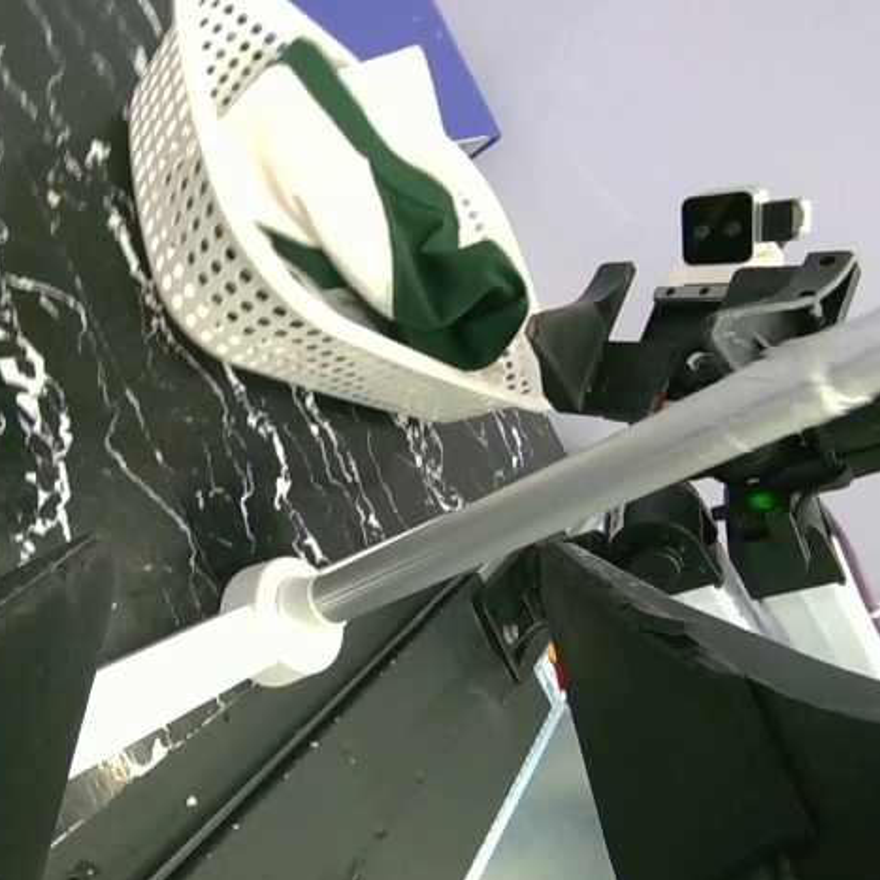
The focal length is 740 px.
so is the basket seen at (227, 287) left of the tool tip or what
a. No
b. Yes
b
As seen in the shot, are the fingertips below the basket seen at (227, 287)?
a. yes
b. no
a
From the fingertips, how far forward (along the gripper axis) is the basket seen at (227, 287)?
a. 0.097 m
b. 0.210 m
b
